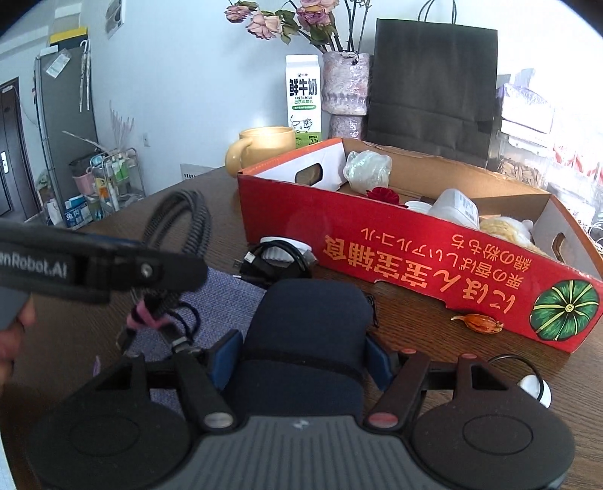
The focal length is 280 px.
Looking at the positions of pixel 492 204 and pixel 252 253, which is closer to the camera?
pixel 252 253

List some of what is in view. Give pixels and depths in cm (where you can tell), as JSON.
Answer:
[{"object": "white bottle", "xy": [455, 209], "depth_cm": 17.3}, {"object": "crumpled plastic bag", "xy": [367, 169], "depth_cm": 33.9}, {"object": "red flower", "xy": [383, 196]}, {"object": "dark navy pouch", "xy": [305, 332], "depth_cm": 12.3}, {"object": "purple-grey cloth", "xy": [222, 297], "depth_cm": 18.7}, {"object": "red cardboard box", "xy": [414, 260], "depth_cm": 18.6}]

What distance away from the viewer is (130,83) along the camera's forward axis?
1154mm

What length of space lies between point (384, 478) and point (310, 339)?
8.3cm

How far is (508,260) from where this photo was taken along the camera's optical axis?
0.478 ft

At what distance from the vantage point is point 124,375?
70mm

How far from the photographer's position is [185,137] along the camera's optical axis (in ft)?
3.550

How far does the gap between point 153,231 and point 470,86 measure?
1.765 ft

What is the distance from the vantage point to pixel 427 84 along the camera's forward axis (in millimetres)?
405

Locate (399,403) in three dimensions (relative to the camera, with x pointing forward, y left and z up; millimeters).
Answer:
(62, -24, -33)

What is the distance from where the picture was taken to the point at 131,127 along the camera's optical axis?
4.451ft

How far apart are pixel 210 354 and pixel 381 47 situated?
60.4cm

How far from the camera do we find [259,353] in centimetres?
11.5

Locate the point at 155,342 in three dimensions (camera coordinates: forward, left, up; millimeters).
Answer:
(163, 97, -46)

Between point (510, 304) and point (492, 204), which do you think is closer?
point (510, 304)

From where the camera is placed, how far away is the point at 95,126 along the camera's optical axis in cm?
178.8

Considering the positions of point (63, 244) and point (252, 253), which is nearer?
point (63, 244)

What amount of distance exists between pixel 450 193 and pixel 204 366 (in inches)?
8.69
